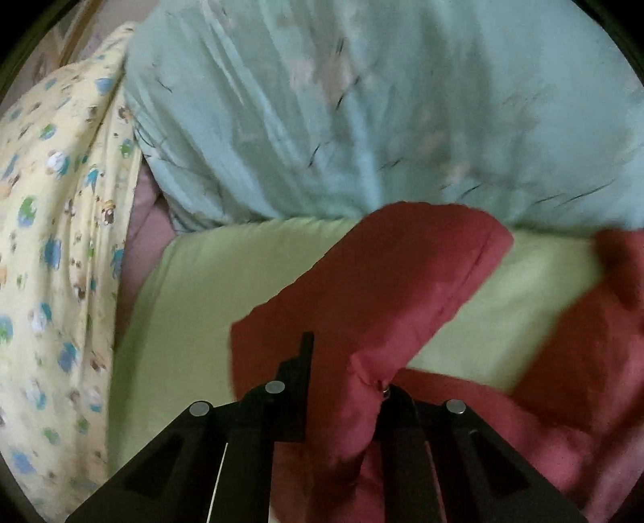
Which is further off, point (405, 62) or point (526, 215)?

It's point (526, 215).

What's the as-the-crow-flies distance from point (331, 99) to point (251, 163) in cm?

Roughly 14.5cm in a straight line.

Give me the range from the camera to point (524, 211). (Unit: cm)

The camera is 16.8cm from point (524, 211).

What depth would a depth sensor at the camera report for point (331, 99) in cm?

Estimated at 18.8cm.

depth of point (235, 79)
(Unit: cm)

21.0cm.

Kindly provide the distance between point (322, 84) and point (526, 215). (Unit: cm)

That's roughly 21.6cm.

